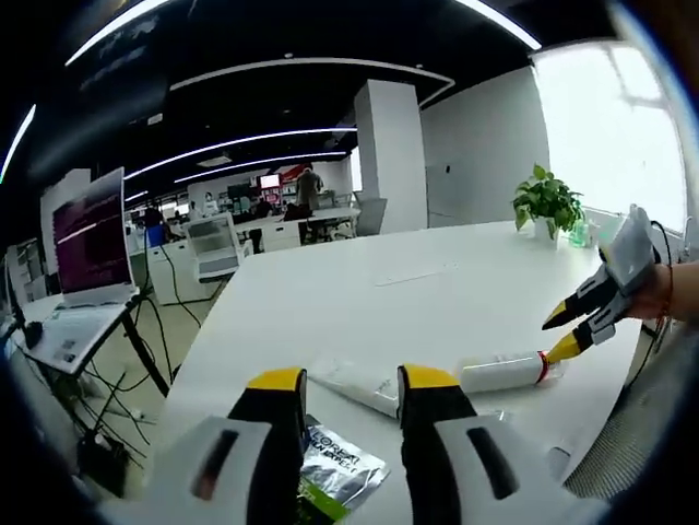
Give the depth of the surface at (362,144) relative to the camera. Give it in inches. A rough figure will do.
125 in
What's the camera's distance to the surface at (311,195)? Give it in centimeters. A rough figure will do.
435 cm
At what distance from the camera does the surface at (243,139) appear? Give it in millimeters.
4035 mm
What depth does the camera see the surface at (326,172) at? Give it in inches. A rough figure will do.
203 in
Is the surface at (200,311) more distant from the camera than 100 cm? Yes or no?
yes
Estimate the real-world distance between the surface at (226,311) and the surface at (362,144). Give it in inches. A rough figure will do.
130 in
